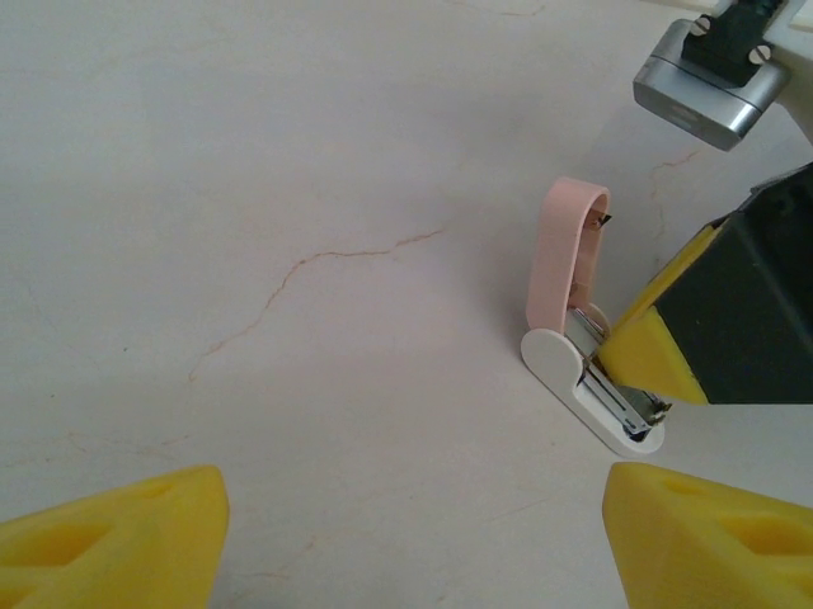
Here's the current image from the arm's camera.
Input: For alignment with the metal magazine @ x=623, y=404, is a left correction of the hand required? Write 1 for yes and 0 for no.
Output: 0
Input: In the photo, does the stapler @ x=591, y=381 appear to the left of the hand? Write 1 for yes and 0 for no.
Output: 0
Input: How much does the wrist need to advance for the fingertips to be even with the stapler @ x=591, y=381 (centimeters)?
Output: approximately 9.0 centimetres
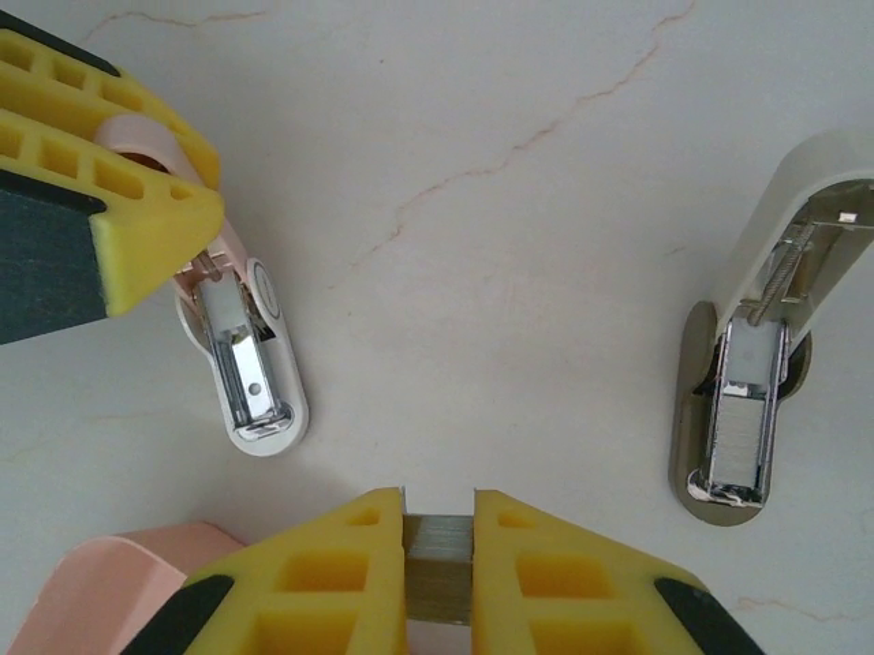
Input: For alignment with the stapler @ x=738, y=410, is a left correction of the hand required? Write 1 for yes and 0 for no.
Output: 0
Input: How much does the wrist need to advance for the fingertips to be even with the stapler @ x=738, y=410 (centimeters)?
Output: approximately 5.7 centimetres
